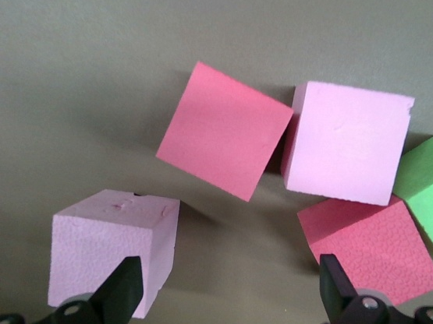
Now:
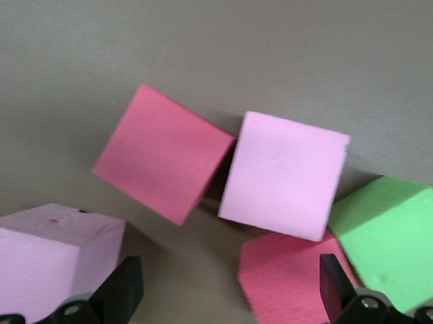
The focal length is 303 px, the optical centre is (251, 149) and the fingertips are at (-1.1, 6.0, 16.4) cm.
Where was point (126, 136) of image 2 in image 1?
[186, 117]
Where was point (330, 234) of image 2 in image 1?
[396, 198]
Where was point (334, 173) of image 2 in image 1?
[399, 137]
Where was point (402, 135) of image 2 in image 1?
out of view
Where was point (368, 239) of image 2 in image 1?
out of view
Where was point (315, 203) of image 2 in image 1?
[383, 169]
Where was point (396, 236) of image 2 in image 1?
out of view
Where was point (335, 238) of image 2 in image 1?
[402, 201]
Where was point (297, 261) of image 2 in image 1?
[365, 226]
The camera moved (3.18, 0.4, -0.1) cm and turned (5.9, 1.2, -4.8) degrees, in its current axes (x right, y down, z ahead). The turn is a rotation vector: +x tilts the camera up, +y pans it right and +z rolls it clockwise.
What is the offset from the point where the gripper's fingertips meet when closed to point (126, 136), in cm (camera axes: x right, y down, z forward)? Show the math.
Same point in image 1: (186, 117)
Lens distortion: small
Corrected for the turn = (186, 117) rotated by (-5.9, -1.2, 4.8) degrees = (181, 143)
Shift in x = 181 - 126 = 55 px
Pixels from centre = 181 - 251 = -70 px
Depth = (focal length · move right - pixels from centre · move ahead) / shift = (303 · 3.18 - (-70) · (-0.1)) / 55 = (963.54 - 7) / 55 = 956.54 / 55 = 17.4 cm
Right of the camera = (x - centre x) · depth / focal length = (126 - 251) · 17.4 / 303 = -7.2 cm
Down from the camera = (y - centre y) · depth / focal length = (136 - 149) · 17.4 / 303 = -0.7 cm
From the fingertips = (right, down, depth) - fingertips = (-7.2, -0.7, 17.4) - (-1.1, 6.0, 16.4) = (-6.1, -6.7, 1.0) cm
Would closing now pinch that exact spot? no
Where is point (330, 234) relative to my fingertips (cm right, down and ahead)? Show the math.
Same point in image 1: (396, 198)
Lens distortion: small
Corrected for the turn = (396, 198) rotated by (-5.9, -1.2, 4.8) degrees = (386, 242)
Shift in x = 386 - 330 = 56 px
Pixels from centre = 386 - 251 = 135 px
Depth = (focal length · move right - pixels from centre · move ahead) / shift = (303 · 3.18 - 135 · (-0.1)) / 56 = (963.54 - (-13.5)) / 56 = 977.04 / 56 = 17.4 cm
Right of the camera = (x - centre x) · depth / focal length = (330 - 251) · 17.4 / 303 = 4.5 cm
Down from the camera = (y - centre y) · depth / focal length = (234 - 149) · 17.4 / 303 = 4.9 cm
From the fingertips = (right, down, depth) - fingertips = (4.5, 4.9, 17.4) - (-1.1, 6.0, 16.4) = (5.6, -1.1, 1.0) cm
Would closing now pinch that exact spot? no
